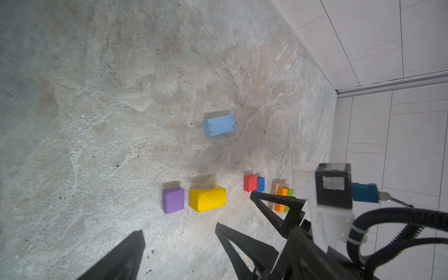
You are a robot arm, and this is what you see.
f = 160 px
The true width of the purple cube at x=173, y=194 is 0.03 meters.
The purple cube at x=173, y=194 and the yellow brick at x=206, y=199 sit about 0.05 meters from each other.
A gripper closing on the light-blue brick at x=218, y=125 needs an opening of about 0.03 meters.
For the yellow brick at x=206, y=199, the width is 0.03 meters.
